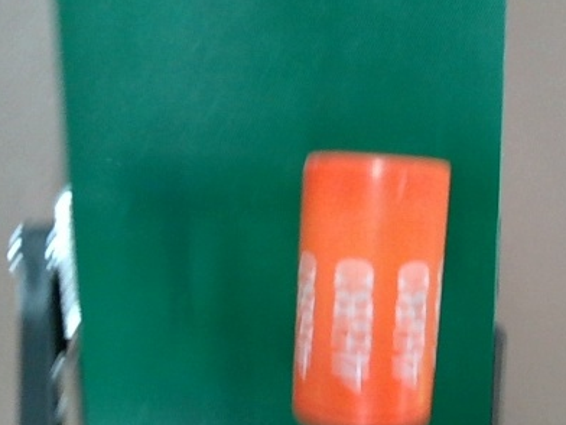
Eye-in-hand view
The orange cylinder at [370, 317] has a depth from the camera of 6.4 in.
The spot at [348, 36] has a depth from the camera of 7.5 in.
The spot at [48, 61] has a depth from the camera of 9.9 in.
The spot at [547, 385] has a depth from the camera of 11.2 in.
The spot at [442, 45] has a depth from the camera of 7.6 in.
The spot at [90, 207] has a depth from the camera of 7.4 in.
